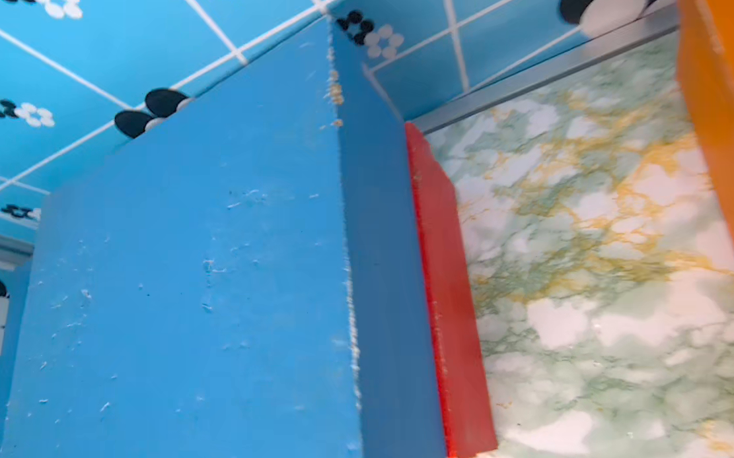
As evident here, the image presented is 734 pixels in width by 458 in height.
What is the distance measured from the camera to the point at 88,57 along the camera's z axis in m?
0.447

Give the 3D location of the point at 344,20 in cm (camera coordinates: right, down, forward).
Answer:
(-2.2, -17.8, 43.3)

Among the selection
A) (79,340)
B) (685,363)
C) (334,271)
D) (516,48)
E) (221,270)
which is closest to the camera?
(334,271)

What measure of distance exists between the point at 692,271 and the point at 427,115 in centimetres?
28.8

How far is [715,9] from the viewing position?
29.5 centimetres

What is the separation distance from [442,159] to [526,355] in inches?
8.22

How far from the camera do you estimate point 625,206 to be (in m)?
0.394

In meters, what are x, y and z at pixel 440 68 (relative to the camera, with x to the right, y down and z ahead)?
(0.075, -0.153, 0.488)

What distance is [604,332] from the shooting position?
1.203ft

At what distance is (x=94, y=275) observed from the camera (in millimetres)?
322

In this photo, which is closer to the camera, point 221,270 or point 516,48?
point 221,270

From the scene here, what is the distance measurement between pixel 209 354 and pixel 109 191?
0.181 meters

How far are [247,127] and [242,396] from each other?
0.502 ft

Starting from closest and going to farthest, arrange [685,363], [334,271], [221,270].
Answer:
[334,271] → [221,270] → [685,363]

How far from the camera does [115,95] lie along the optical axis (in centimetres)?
48.9

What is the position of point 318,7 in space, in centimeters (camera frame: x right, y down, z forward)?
(-4.5, -18.4, 42.1)

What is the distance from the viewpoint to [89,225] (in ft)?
1.131

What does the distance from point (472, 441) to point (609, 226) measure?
21.1 cm

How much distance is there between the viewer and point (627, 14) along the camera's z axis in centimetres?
44.8

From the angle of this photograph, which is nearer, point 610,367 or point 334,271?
point 334,271

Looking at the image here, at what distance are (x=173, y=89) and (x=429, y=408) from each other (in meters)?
0.417

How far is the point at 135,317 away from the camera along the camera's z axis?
27.9cm

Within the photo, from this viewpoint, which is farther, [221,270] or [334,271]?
[221,270]
